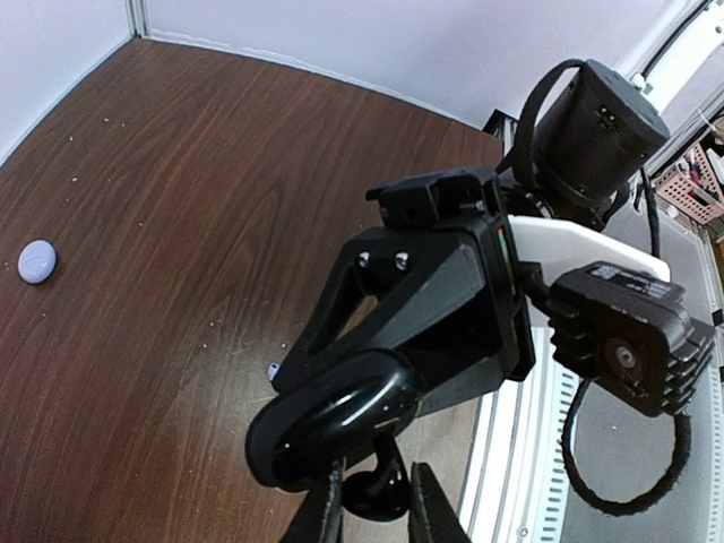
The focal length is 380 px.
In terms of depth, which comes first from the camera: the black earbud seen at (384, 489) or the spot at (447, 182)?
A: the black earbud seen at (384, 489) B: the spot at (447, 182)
A
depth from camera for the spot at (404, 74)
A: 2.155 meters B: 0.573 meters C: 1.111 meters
B
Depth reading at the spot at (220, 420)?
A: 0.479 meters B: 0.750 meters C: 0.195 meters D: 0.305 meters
D
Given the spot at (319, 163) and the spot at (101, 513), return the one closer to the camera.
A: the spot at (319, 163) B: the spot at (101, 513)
B
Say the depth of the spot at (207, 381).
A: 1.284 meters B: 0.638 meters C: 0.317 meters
C
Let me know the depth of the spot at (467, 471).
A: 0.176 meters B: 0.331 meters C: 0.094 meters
B
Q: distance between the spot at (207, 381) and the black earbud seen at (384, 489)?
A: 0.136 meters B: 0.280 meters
B
